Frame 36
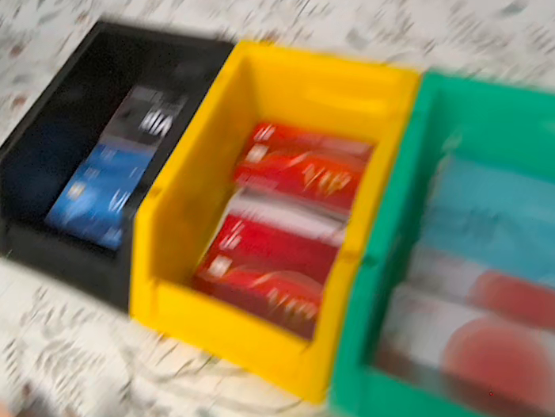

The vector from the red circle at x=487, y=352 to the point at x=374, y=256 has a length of 8.4 cm.
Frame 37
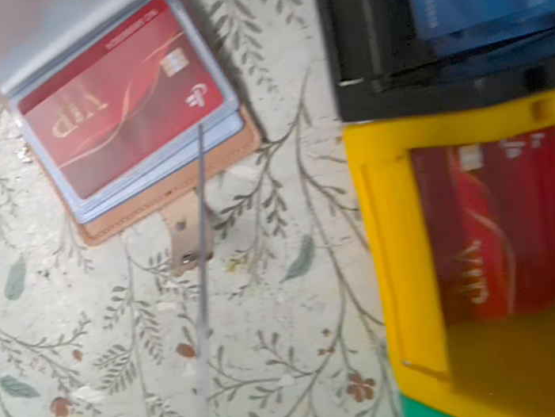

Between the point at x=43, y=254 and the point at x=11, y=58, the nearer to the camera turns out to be the point at x=11, y=58.
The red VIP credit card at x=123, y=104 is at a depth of 24.3 cm.
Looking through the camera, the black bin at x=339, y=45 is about 21.8 cm away.
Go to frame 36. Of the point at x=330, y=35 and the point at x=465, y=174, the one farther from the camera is the point at x=330, y=35.
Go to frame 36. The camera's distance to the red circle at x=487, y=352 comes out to 29.3 cm.
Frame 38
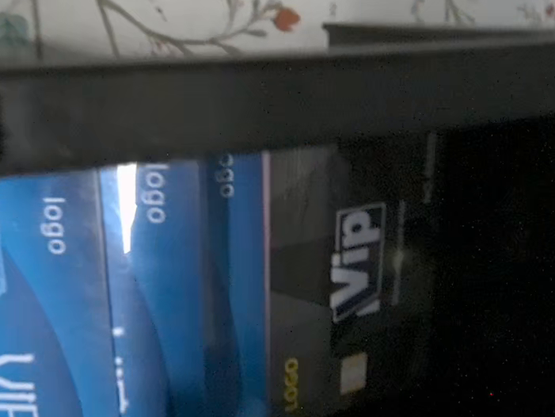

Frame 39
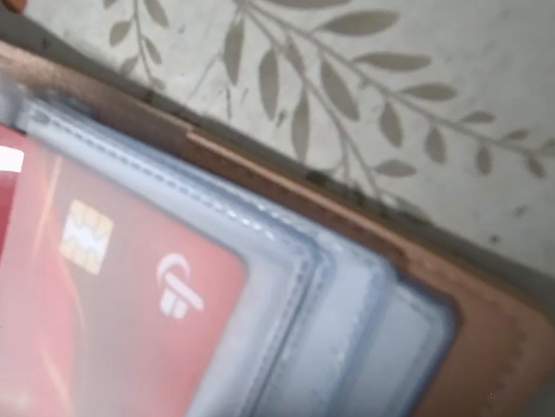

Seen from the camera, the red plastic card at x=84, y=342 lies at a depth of 9.4 cm.
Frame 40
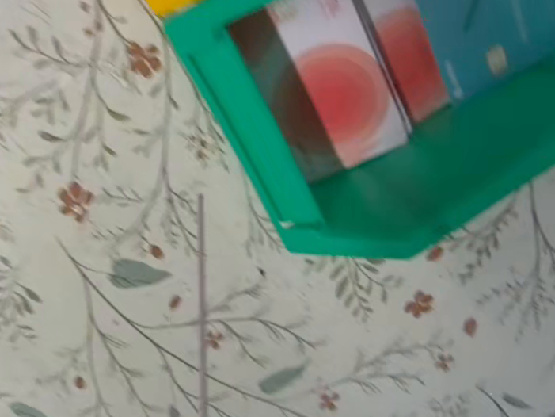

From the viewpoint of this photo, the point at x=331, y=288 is 31.5 cm away.
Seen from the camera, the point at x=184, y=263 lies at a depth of 28.6 cm.
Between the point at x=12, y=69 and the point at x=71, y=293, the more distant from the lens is the point at x=71, y=293.
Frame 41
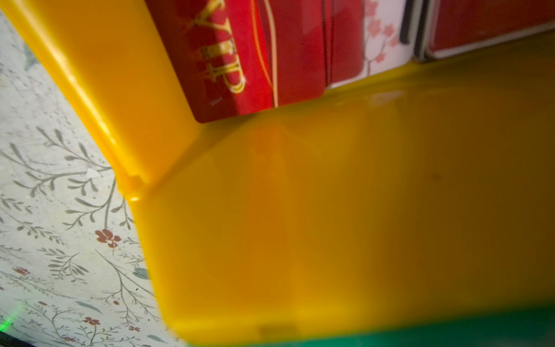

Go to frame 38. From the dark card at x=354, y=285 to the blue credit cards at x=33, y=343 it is 8.0 cm.
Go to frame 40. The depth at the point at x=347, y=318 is 32.5 cm.
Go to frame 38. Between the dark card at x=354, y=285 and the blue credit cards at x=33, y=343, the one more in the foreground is the blue credit cards.
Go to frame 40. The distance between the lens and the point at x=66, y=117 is 24.4 cm.
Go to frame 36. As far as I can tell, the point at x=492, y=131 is 32.3 cm from the camera.
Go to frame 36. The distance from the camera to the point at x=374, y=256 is 26.0 cm.
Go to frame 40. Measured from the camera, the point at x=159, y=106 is 25.4 cm away.
